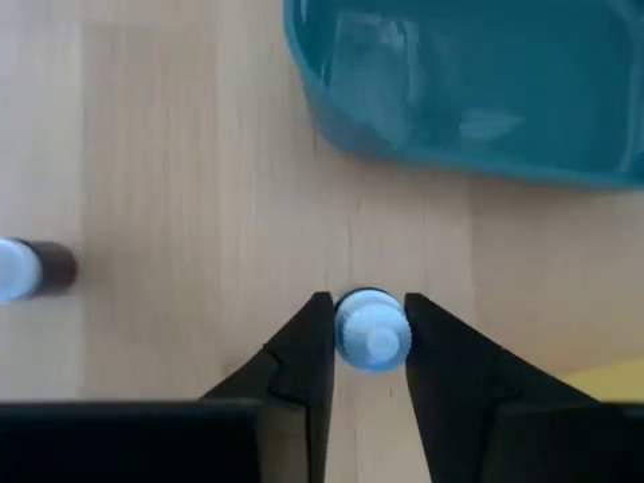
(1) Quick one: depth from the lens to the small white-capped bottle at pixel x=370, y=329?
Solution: 0.088 m.
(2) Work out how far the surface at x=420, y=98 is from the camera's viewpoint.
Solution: About 0.165 m from the camera.
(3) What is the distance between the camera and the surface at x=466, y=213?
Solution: Around 0.167 m.
